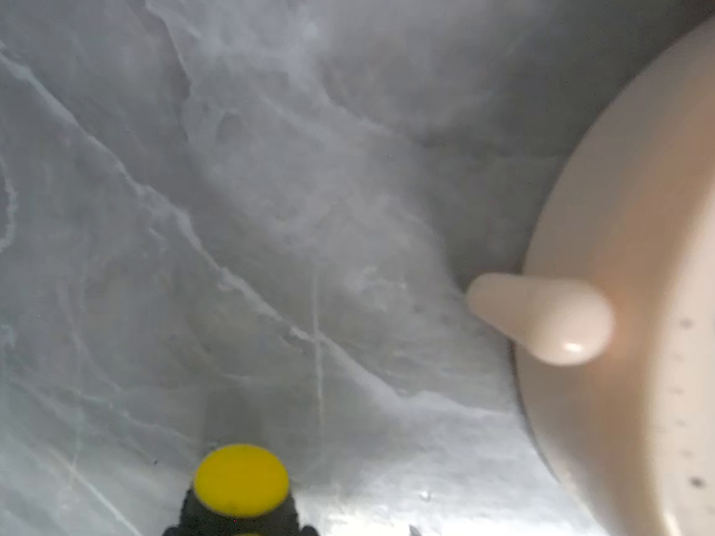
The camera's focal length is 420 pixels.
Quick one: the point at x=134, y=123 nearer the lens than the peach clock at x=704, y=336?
no

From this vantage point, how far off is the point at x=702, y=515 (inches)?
3.1 in

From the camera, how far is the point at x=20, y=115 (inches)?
3.7 in

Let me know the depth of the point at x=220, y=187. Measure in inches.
3.9 in

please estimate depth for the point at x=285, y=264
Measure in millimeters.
103 mm

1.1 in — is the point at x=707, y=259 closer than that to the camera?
no

